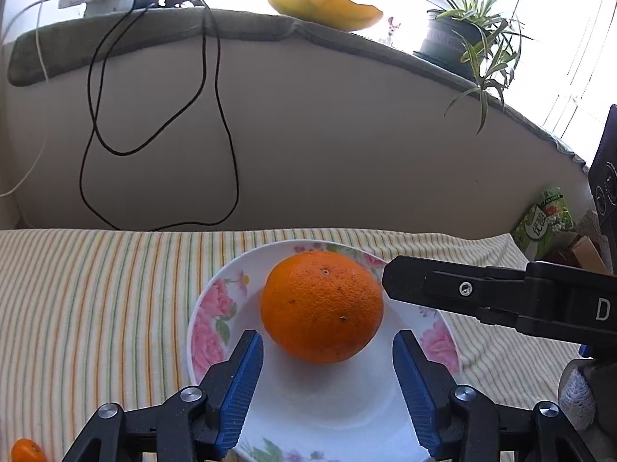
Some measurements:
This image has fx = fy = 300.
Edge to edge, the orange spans 7.1 centimetres.
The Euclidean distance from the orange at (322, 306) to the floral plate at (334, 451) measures 8.1 centimetres.
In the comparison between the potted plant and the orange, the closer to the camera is the orange.
